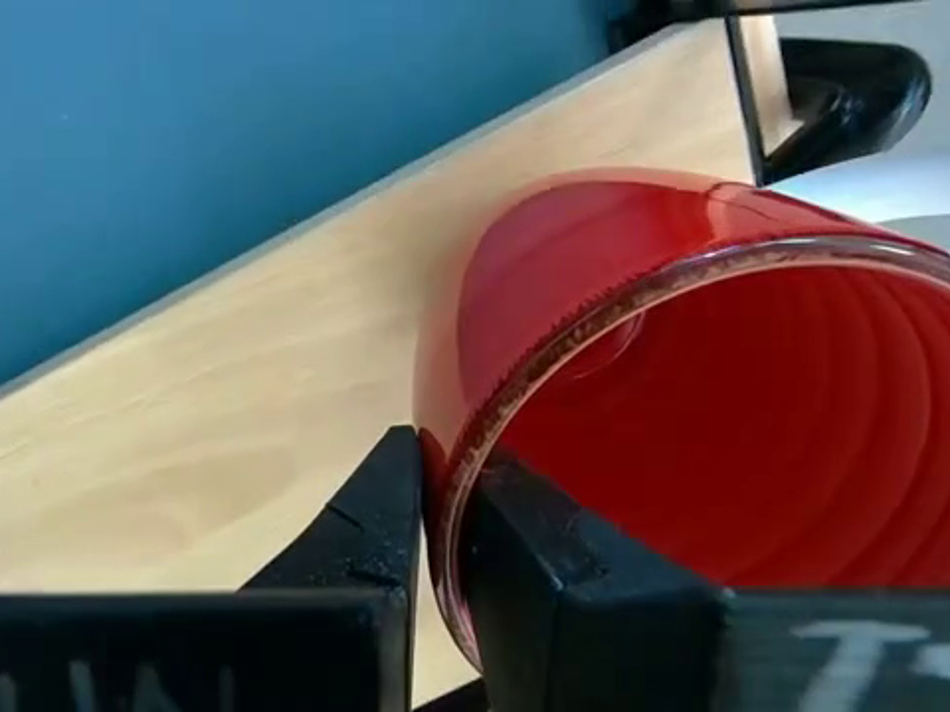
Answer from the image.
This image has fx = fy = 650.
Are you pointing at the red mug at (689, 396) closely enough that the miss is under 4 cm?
no
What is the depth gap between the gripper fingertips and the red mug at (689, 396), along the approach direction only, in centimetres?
4.4
